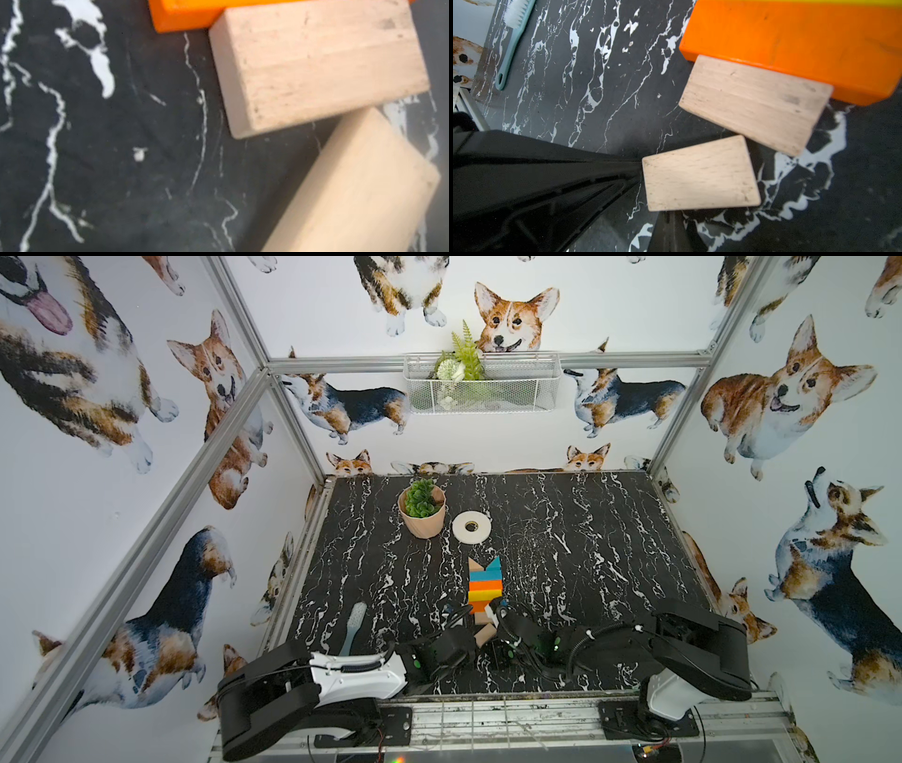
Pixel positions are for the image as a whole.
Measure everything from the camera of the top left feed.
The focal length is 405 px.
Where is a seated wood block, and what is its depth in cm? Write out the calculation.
Position in the image: (318, 62)
Opposite edges: (304, 1), (332, 115)
Size in pixels = √((332 − 304)² + (115 − 1)²) = 117 px
Actual size ≈ 2.8 cm
Distance = focal length × actual size ÷ size in pixels = 405 × 2.8 ÷ 117 = 9.7 cm
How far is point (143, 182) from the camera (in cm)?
9.8
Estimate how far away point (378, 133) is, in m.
0.106
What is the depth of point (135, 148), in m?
0.098
